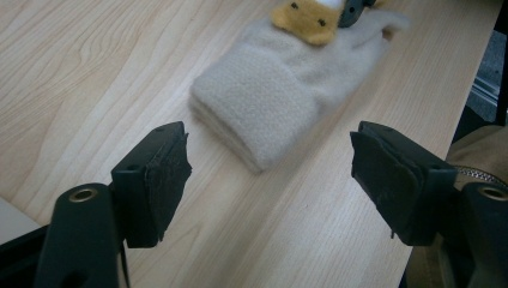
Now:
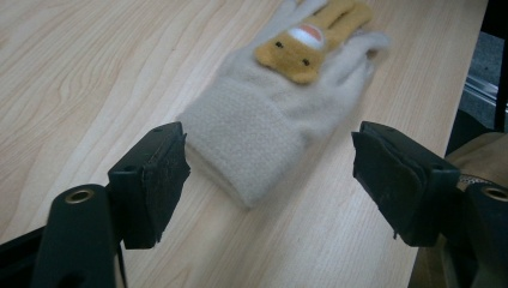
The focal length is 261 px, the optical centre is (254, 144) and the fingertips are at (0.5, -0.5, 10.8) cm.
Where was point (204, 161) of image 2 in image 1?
[219, 121]
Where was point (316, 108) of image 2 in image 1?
[331, 73]
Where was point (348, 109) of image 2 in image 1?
[362, 76]
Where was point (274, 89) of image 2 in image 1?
[290, 53]
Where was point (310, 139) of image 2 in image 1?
[324, 105]
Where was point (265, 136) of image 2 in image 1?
[279, 98]
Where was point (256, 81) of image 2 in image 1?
[272, 45]
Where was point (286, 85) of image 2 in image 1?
[301, 49]
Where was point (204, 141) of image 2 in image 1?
[220, 101]
